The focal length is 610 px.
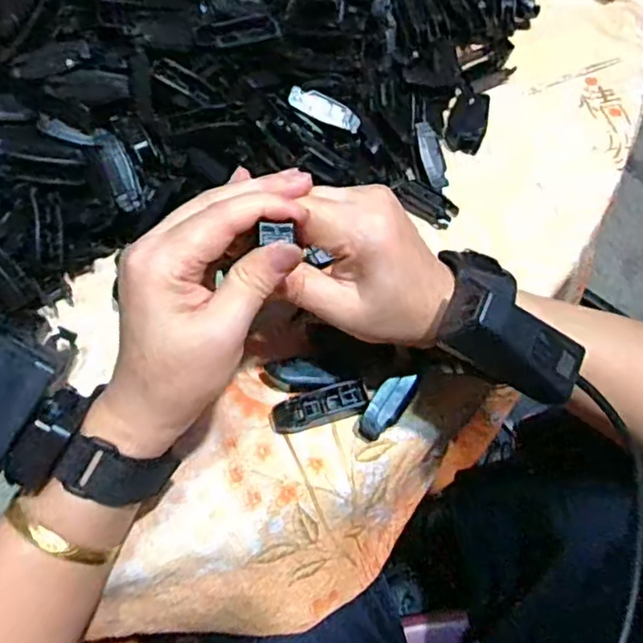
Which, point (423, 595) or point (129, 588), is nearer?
point (129, 588)

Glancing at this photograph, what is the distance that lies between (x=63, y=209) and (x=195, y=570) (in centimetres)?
23.3

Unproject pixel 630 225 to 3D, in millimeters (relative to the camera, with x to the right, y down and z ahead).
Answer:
(716, -222, 1410)

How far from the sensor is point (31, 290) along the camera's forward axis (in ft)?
1.24

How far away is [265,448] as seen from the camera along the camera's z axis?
347 millimetres

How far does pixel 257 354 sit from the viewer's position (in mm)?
380

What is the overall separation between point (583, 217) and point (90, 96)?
339 millimetres

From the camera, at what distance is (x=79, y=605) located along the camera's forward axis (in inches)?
12.15

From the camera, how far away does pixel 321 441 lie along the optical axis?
35.6 cm

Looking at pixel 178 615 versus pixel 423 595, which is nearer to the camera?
pixel 178 615

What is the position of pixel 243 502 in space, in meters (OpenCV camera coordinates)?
(-0.044, 0.101, 0.340)

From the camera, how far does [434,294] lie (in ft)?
0.97

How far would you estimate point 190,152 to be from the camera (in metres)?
0.39

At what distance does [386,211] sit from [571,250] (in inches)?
8.00

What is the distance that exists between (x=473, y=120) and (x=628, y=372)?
0.23 meters

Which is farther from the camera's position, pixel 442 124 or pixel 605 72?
pixel 605 72

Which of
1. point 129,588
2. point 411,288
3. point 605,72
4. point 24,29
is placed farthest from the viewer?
point 605,72

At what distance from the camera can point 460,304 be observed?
0.27 meters

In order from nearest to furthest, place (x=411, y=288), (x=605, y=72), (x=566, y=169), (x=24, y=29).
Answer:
(x=411, y=288) < (x=24, y=29) < (x=566, y=169) < (x=605, y=72)

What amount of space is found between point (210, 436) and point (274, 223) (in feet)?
0.50

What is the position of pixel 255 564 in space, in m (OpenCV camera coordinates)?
(-0.037, 0.136, 0.340)

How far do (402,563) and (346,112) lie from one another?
0.86 m

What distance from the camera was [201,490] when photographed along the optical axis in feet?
1.12
